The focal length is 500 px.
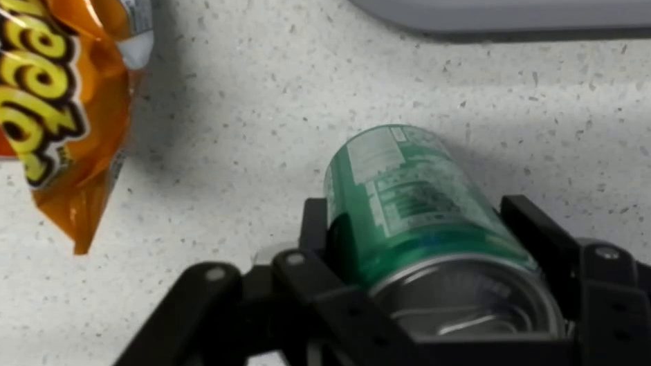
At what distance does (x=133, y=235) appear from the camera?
0.22m

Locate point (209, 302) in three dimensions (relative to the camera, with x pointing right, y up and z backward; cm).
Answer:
(-2.4, -2.5, -10.6)

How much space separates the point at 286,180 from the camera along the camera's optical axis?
8.46 inches

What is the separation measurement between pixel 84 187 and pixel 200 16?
7.6cm

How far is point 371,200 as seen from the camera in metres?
0.15

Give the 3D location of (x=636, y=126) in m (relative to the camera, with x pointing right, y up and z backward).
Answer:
(0.130, 0.024, -0.211)

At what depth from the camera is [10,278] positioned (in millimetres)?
229

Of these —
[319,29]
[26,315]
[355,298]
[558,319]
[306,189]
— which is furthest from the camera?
[26,315]

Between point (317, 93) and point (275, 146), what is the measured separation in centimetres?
2.8

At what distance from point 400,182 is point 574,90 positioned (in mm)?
100

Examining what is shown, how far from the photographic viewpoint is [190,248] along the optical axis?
0.23 metres

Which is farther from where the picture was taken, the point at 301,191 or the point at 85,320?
the point at 85,320

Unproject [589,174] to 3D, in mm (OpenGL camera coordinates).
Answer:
(114, 4, -219)

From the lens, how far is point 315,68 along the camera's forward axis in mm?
197

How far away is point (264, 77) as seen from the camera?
19.7cm

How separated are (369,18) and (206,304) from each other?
12.9cm

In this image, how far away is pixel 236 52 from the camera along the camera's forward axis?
0.633 feet

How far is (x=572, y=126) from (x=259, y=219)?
0.452ft

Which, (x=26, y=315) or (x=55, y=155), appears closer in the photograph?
(x=55, y=155)

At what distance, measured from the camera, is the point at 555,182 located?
0.22 metres

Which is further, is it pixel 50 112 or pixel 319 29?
pixel 319 29

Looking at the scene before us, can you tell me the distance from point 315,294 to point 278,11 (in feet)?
0.40

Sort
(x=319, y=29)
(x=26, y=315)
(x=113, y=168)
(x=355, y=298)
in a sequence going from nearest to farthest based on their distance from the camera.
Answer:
(x=355, y=298) → (x=113, y=168) → (x=319, y=29) → (x=26, y=315)
